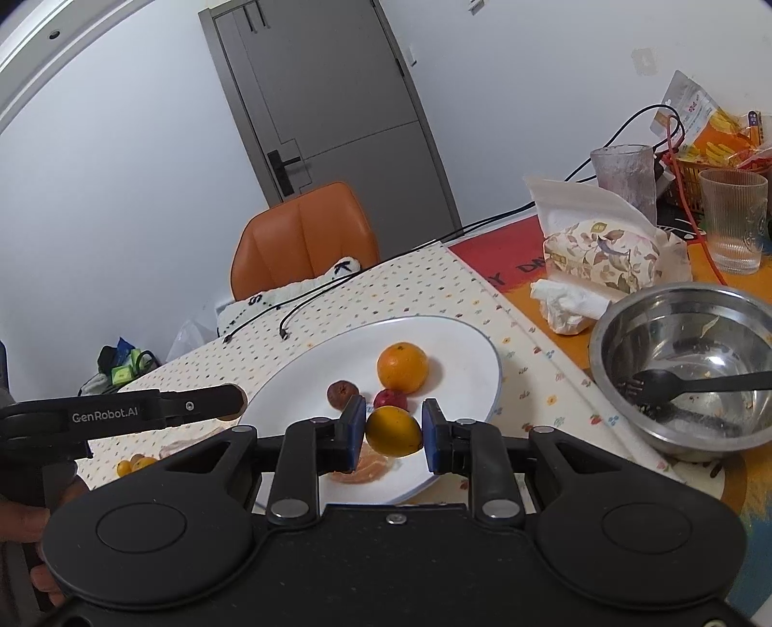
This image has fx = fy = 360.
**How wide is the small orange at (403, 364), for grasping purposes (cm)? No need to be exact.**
4 cm

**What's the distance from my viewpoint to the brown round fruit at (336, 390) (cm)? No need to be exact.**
28 cm

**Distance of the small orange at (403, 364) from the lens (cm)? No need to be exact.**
27 cm

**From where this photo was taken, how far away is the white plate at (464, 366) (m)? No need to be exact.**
0.26 m

